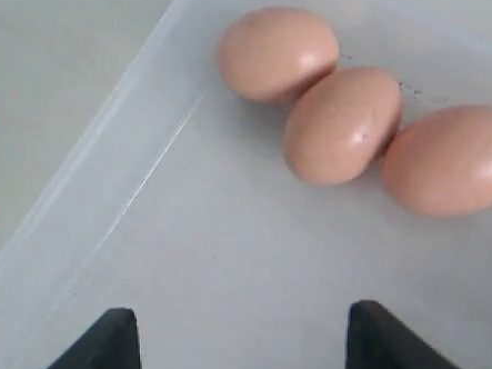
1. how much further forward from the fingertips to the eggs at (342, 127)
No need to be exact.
roughly 11 centimeters
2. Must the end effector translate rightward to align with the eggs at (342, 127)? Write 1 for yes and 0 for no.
1
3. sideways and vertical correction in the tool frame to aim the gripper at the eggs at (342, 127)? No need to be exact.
4 centimeters right and 2 centimeters up
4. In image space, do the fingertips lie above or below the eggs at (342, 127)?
below
